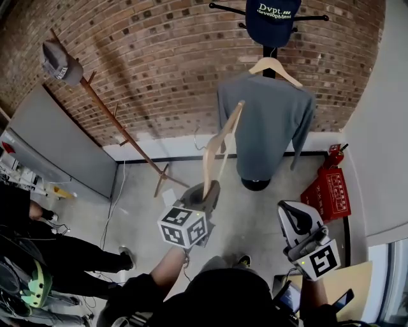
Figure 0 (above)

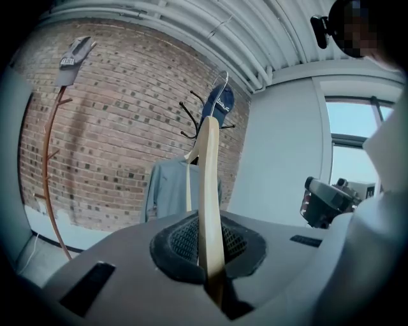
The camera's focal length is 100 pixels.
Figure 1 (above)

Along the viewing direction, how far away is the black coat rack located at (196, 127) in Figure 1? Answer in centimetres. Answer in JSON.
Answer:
{"estimate_cm": 59.9}
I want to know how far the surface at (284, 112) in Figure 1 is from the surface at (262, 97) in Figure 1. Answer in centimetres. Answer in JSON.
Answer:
{"estimate_cm": 51.1}
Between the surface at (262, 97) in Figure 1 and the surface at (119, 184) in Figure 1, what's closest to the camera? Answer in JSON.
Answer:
{"estimate": "surface at (119, 184) in Figure 1"}
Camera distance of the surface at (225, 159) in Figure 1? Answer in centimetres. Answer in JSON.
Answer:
{"estimate_cm": 127.5}
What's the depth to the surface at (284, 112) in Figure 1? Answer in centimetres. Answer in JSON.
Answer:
{"estimate_cm": 101.9}
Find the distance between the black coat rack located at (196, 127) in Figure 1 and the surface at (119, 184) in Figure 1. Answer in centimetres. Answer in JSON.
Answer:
{"estimate_cm": 77.2}
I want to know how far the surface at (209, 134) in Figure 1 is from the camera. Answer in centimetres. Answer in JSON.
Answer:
{"estimate_cm": 10.7}
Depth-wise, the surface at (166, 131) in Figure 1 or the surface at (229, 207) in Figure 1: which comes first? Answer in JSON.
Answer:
{"estimate": "surface at (166, 131) in Figure 1"}
